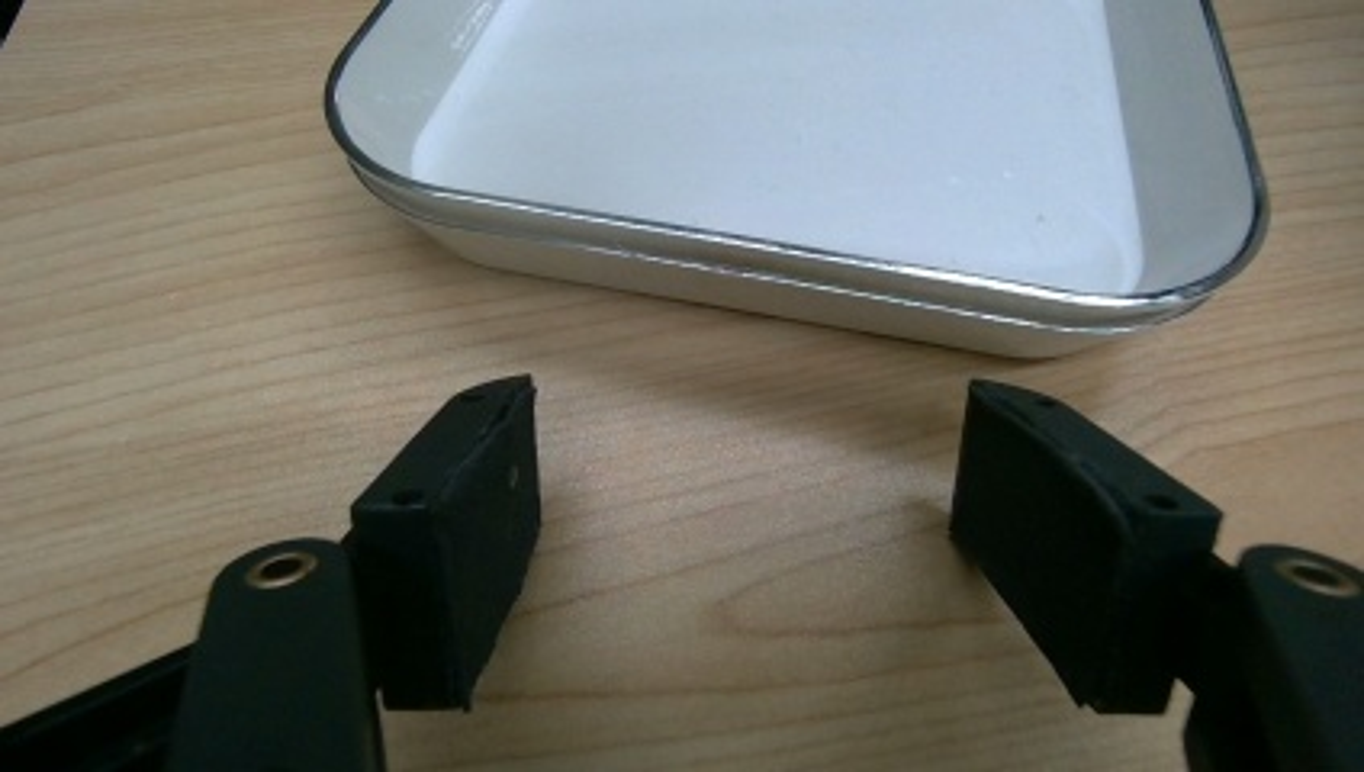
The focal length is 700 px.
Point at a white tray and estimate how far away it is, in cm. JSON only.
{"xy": [802, 146], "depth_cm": 14.8}
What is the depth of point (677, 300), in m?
0.134
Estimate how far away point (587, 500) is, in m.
0.115
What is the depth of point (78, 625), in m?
0.104
